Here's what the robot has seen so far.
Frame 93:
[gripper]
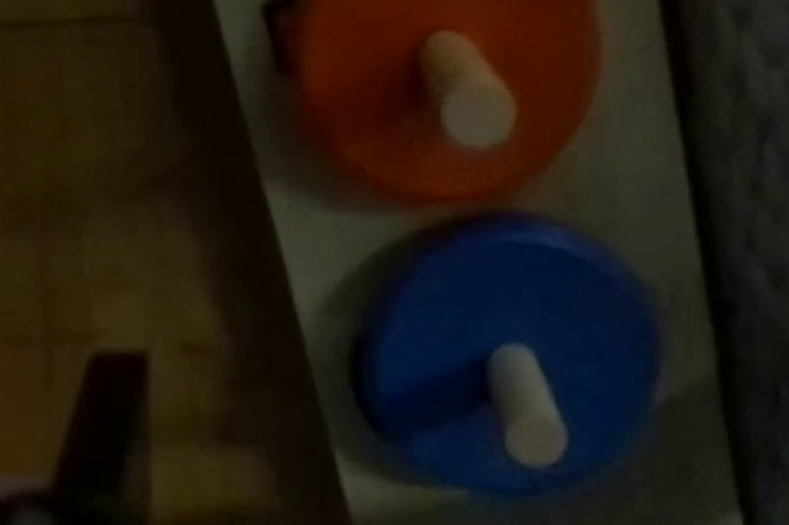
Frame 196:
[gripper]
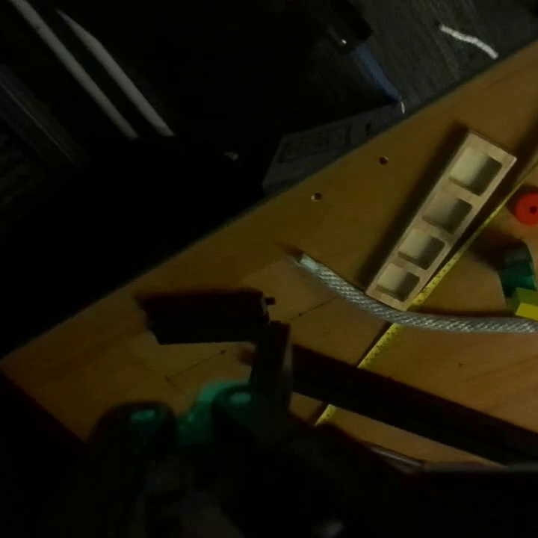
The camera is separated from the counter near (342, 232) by 615 millimetres.
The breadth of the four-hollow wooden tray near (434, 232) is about 57 millimetres.
